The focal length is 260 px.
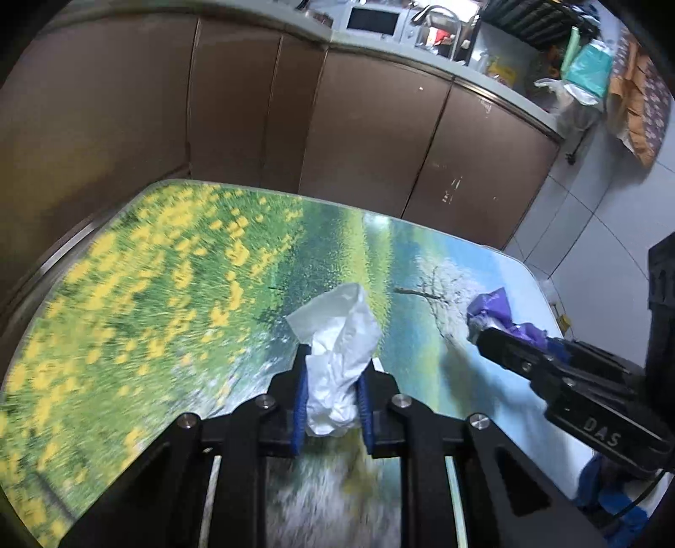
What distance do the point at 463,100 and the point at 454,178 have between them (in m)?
0.294

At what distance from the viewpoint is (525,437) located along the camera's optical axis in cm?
14.3

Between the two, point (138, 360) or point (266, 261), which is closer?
point (138, 360)

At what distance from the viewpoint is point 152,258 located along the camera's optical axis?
0.197 m

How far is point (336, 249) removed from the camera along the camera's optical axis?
0.254 m

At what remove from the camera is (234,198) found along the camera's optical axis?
285 millimetres

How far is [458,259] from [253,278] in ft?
0.776

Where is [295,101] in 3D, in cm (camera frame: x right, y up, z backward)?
(-12.4, 58.1, -67.3)

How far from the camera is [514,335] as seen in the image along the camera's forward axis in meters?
0.133

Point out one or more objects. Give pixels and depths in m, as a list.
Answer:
- crumpled tissue (337,358): 0.100 m
- table (177,269): 0.195 m

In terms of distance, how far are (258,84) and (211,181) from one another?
10.65 inches

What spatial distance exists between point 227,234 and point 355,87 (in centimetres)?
80.5

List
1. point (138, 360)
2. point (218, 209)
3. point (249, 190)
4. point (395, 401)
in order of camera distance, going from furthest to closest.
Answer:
point (249, 190) → point (218, 209) → point (138, 360) → point (395, 401)

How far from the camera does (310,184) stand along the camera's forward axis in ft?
3.343

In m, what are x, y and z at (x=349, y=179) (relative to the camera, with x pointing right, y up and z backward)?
(0.058, 0.406, -0.951)

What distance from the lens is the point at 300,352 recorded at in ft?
0.356

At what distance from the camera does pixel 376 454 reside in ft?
0.219

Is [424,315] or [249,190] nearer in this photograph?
[424,315]
